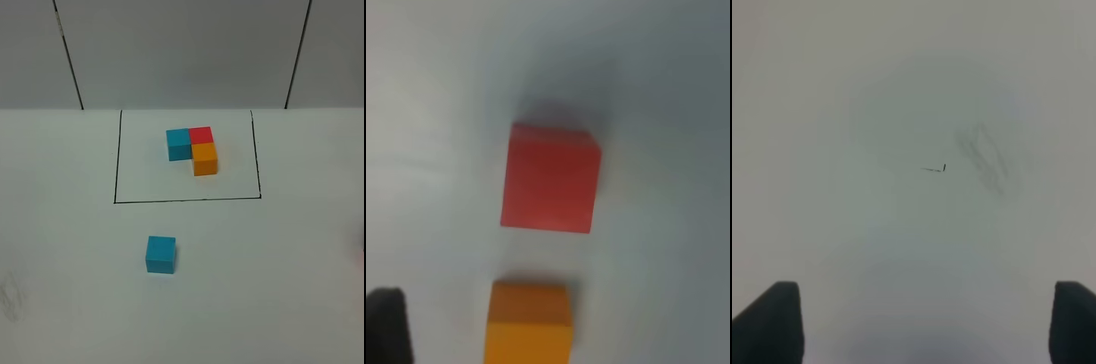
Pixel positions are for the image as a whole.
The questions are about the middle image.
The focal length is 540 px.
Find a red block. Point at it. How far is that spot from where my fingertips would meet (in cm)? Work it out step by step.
Where the fingertips would meet: pixel (578, 305), depth ≈ 12.0 cm
Red block: pixel (550, 177), depth ≈ 23.7 cm
Ahead = object depth - fingertip depth = 23.7 - 12.0 = 11.7 cm
Right of the fingertips ≈ -1.0 cm
Down from the fingertips ≈ -2.7 cm
Straight-line distance = √(ahead² + right² + down²) = √(11.7² + (-1.0)² + (-2.7)²) = 12.0 cm
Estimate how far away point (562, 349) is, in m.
0.256
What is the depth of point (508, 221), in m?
0.240
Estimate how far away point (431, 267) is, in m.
0.283
